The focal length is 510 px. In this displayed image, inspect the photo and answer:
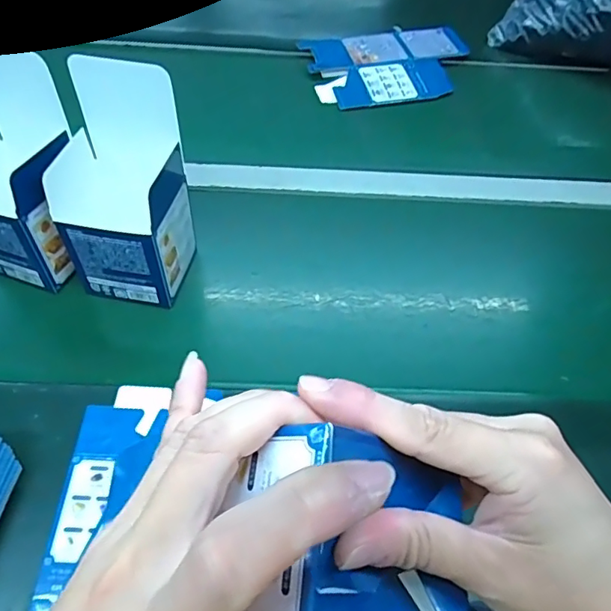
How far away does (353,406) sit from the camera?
0.170m

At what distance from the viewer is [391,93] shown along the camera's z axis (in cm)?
67.0

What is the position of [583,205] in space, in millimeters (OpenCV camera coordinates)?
(313, -113, 580)

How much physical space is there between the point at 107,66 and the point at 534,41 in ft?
1.991

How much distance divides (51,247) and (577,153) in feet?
2.389

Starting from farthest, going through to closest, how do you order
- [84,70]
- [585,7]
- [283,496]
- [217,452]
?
[585,7]
[84,70]
[217,452]
[283,496]

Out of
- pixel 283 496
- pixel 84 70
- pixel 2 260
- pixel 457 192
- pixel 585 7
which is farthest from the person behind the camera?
pixel 585 7

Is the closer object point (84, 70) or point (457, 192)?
point (84, 70)

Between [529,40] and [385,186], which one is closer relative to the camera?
[385,186]

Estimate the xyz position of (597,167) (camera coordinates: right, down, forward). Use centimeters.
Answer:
(43.8, -20.7, 77.1)

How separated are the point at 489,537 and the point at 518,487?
0.072 ft

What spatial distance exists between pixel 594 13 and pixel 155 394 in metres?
0.718

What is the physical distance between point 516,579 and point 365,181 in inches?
18.62

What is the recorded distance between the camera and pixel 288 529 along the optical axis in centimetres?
11.0

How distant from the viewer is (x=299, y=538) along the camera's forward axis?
0.361 feet

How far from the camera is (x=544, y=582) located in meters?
0.166

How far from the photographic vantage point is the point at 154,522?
0.141 m

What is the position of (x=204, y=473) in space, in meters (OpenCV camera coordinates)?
(-0.029, 0.048, 0.146)

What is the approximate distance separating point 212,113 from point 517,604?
2.083 ft

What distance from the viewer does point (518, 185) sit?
58.1 cm

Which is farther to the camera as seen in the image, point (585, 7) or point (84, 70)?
point (585, 7)

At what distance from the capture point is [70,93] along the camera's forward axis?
1.312ft

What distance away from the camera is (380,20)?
2.532 feet
